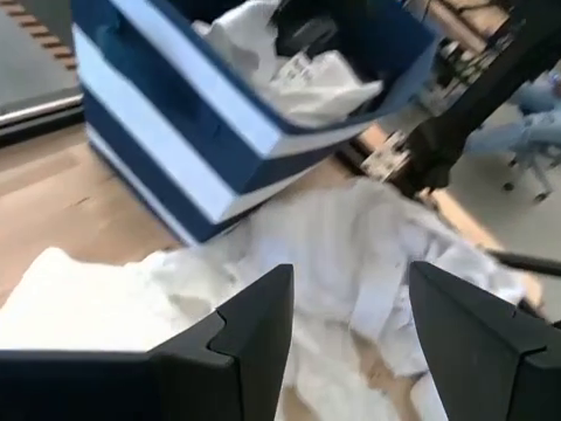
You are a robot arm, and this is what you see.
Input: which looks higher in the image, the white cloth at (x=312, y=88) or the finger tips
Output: the white cloth at (x=312, y=88)
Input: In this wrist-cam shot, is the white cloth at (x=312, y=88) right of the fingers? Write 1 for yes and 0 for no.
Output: 0
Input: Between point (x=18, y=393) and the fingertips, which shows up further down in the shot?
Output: point (x=18, y=393)
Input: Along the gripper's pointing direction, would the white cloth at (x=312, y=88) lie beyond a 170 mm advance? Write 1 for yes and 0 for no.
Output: 1
